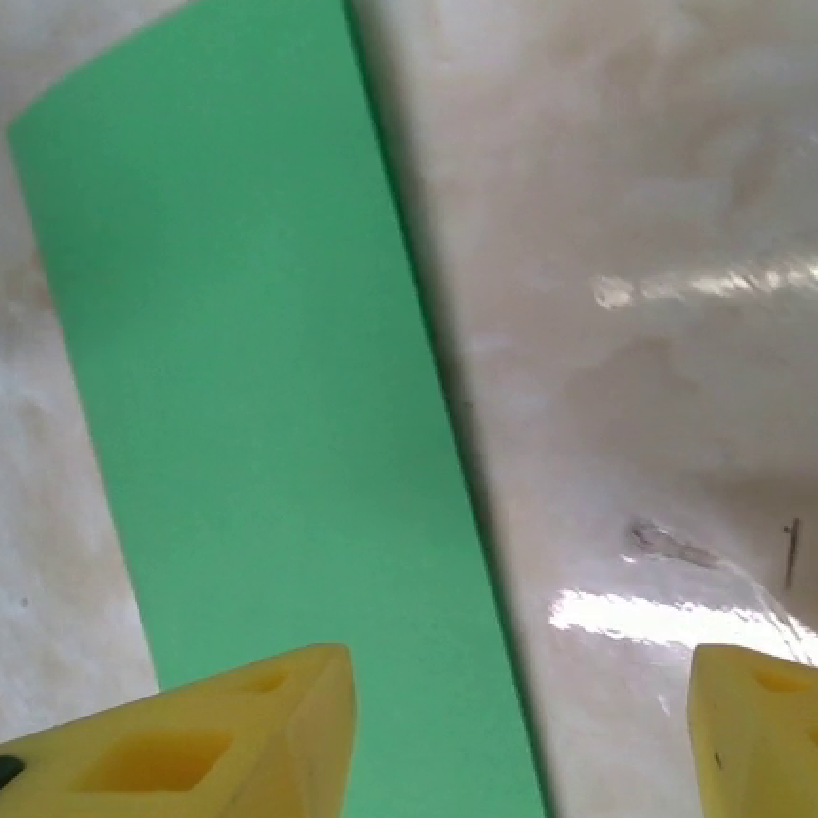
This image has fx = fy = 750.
1. How much more must the gripper move forward for its fingers to be level with the green sheet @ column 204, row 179? In inches, please.
3.4
2. In the wrist camera, up or down from the end effector centerline, how far is the green sheet? In inches, please.
1.8 up
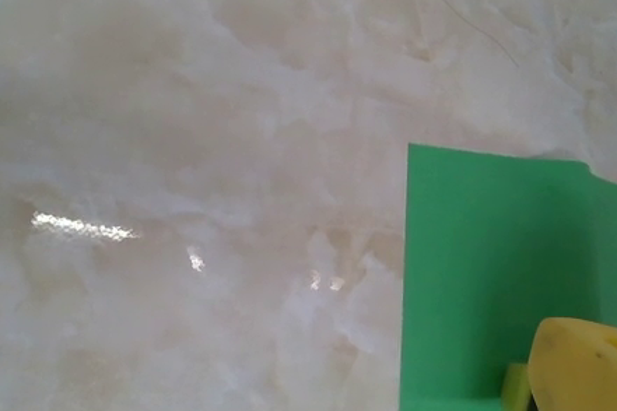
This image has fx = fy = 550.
3. How much more must the gripper move forward for its fingers to be level with the green paper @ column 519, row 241? In inches, please.
4.4
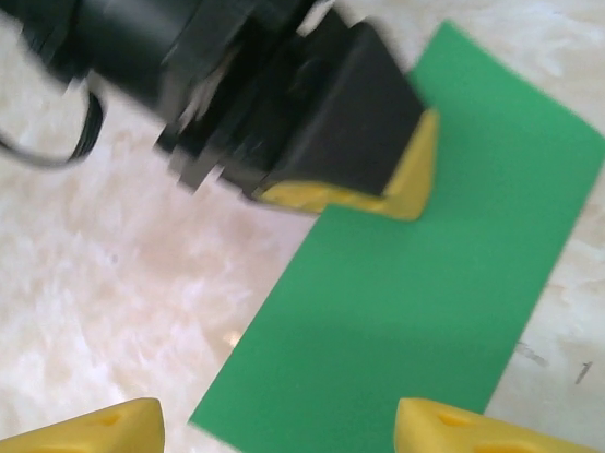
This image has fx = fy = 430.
4. How much more must the gripper move forward for its fingers to be level with the green sheet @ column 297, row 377? In inches, please.
1.9
